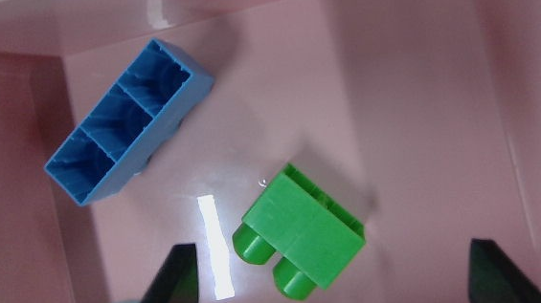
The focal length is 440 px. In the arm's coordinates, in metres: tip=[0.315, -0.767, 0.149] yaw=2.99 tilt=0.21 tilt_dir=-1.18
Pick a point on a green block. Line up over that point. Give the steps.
Green block: pixel (303, 233)
Where the gripper would land: (339, 196)
Error right in the picture ≈ -0.022 m
Error up in the picture ≈ -0.016 m
Picture right, in the arm's axes = (cos(yaw), sin(yaw)) = (cos(2.99), sin(2.99)) = (-0.989, 0.151)
Picture up, in the arm's axes = (-sin(yaw), cos(yaw)) = (-0.151, -0.989)
Move = error right * picture right + error up * picture up = -0.022 * (-0.989, 0.151) + (-0.016) * (-0.151, -0.989) = (0.024, 0.013) m
Goal = tip + move = (0.315, -0.767) + (0.024, 0.013) = (0.339, -0.754) m
Distance to move = sqrt(0.024^2 + 0.013^2) = 0.027 m
Already lined up (within 0.02 m)? 0.027 >= 0.02, so no
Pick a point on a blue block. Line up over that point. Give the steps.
Blue block: pixel (129, 120)
Where the gripper would land: (339, 196)
Error right in the picture ≈ -0.131 m
Error up in the picture ≈ 0.052 m
Picture right, in the arm's axes = (cos(yaw), sin(yaw)) = (cos(2.99), sin(2.99)) = (-0.989, 0.151)
Picture up, in the arm's axes = (-sin(yaw), cos(yaw)) = (-0.151, -0.989)
Move = error right * picture right + error up * picture up = -0.131 * (-0.989, 0.151) + 0.052 * (-0.151, -0.989) = (0.122, -0.071) m
Goal = tip + move = (0.315, -0.767) + (0.122, -0.071) = (0.437, -0.838) m
Distance to move = sqrt(0.122^2 + (-0.071)^2) = 0.141 m
Already lined up (within 0.02 m)? 0.141 >= 0.02, so no
